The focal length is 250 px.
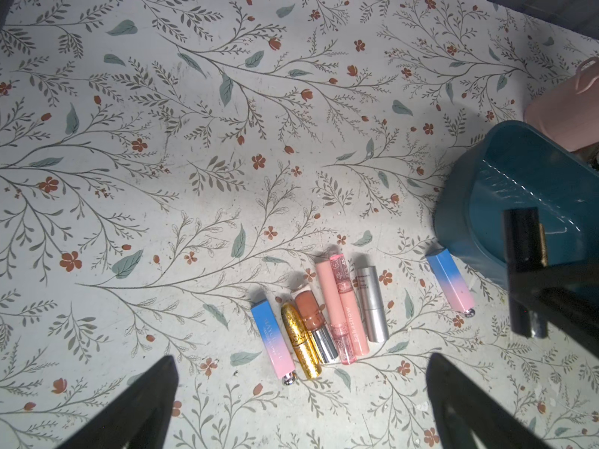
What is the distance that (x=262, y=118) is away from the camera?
0.995 ft

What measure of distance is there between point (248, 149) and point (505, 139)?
1.023 feet

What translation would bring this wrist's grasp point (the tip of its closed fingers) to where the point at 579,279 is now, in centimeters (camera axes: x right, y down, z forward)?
(15.3, -2.2, 4.2)

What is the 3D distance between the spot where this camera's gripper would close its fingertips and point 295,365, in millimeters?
194

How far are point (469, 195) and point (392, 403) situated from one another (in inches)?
8.95

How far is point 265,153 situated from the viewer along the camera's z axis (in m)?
0.30

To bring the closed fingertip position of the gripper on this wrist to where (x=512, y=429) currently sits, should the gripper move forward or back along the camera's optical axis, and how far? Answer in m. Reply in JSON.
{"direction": "back", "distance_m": 0.034}

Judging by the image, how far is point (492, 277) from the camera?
301 millimetres

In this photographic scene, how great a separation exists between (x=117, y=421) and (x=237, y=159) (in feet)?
0.83

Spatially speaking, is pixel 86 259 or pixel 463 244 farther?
pixel 463 244

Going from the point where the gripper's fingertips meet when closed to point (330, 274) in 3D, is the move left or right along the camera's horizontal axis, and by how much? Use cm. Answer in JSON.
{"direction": "right", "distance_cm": 3.4}

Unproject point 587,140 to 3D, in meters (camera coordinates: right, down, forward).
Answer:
(0.384, -0.106, 0.335)

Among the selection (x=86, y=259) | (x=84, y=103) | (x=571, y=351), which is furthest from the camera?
(x=571, y=351)

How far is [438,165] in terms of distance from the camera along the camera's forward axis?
338mm

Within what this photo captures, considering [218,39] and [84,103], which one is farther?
[218,39]

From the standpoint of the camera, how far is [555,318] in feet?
0.49

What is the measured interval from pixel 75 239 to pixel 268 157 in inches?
8.22

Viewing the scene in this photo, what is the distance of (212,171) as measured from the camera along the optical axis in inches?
11.15

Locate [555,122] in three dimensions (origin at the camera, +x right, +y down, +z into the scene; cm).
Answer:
(34.9, -13.1, 34.3)

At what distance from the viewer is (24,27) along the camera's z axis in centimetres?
26.9

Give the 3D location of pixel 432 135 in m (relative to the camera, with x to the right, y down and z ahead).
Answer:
(0.182, -0.114, 0.344)

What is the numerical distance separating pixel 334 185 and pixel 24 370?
0.34 meters

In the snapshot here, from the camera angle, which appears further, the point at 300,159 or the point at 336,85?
the point at 336,85

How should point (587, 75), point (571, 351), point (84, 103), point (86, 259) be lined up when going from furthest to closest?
point (571, 351) > point (587, 75) > point (84, 103) > point (86, 259)

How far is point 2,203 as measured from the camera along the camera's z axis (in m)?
0.24

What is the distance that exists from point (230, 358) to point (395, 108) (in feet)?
1.15

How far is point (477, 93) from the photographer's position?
370 millimetres
